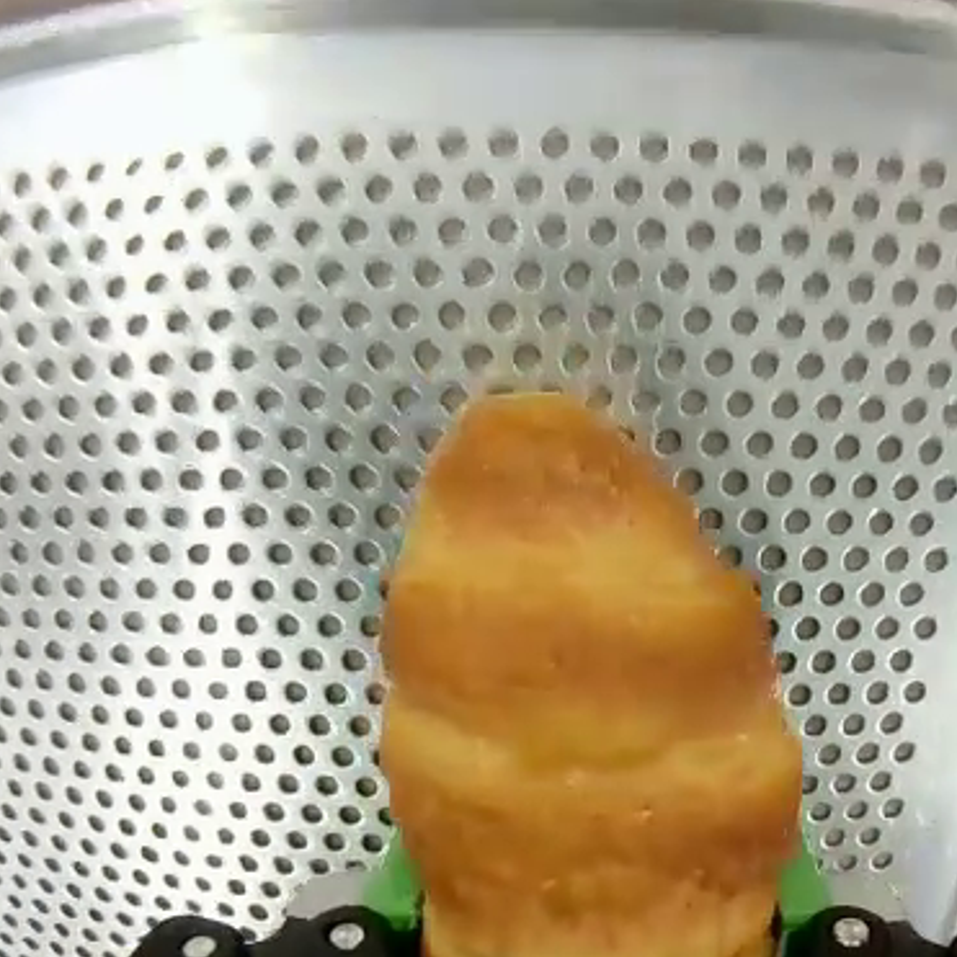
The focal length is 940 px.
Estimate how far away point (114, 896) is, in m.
0.188
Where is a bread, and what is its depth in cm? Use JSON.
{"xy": [591, 759], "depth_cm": 9.7}
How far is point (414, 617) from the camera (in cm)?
10.3
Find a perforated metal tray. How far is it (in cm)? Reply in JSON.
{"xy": [145, 285], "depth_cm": 14.6}
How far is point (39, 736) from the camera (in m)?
0.174
